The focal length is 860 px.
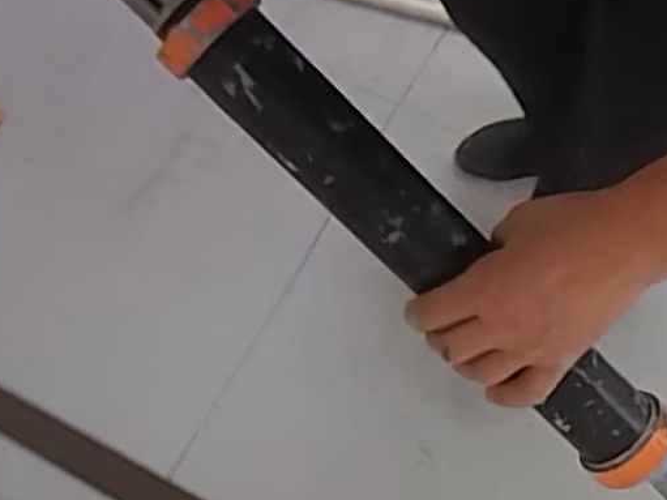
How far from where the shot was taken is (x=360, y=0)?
135.9 cm

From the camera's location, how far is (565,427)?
1.653 ft

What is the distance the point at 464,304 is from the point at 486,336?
0.80 inches

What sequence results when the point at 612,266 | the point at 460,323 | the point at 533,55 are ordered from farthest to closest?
the point at 533,55, the point at 460,323, the point at 612,266

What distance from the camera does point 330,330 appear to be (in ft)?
4.09

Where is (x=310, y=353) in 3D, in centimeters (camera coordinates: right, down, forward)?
(-3.0, 14.8, 125.1)

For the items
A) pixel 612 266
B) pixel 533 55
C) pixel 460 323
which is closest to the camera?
pixel 612 266

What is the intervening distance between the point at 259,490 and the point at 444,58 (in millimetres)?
701

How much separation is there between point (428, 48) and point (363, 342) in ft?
1.57

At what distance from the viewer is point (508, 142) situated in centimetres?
124.7

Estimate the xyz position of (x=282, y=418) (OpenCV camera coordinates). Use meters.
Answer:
(-0.067, 0.234, 1.222)

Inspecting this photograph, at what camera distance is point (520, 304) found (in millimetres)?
433

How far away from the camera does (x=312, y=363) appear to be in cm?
124.3

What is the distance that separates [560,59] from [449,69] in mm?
438

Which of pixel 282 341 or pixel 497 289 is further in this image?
pixel 282 341

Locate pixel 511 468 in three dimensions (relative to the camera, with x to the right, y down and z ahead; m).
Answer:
(0.246, 0.298, 1.173)

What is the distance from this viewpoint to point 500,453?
1.18 meters

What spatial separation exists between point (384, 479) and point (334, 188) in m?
0.78

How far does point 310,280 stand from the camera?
1291 mm

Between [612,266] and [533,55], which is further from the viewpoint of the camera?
[533,55]

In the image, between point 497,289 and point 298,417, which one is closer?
point 497,289

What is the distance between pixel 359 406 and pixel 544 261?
800 mm

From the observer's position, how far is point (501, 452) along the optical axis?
1.18 meters
